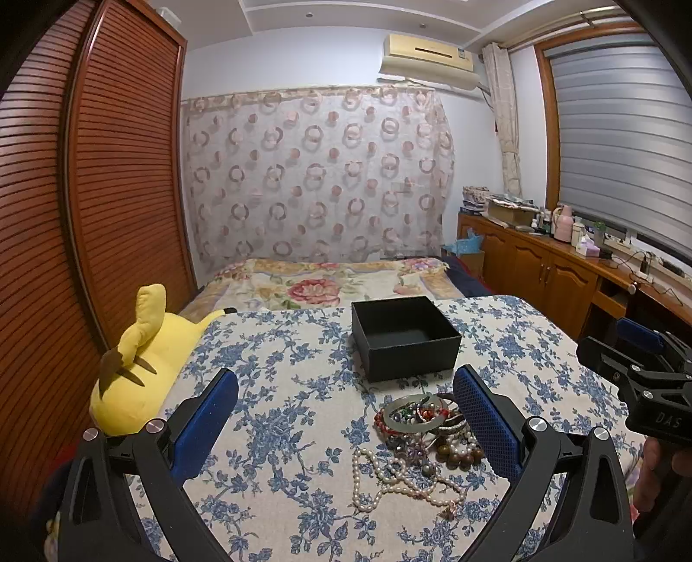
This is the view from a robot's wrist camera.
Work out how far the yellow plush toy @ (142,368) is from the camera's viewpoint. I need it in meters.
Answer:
approximately 0.454 meters
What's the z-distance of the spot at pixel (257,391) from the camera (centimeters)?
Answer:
approximately 31.8 centimeters
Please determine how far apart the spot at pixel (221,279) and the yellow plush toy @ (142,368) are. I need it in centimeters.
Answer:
approximately 92.1 centimeters
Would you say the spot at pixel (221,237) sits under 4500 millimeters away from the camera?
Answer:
yes
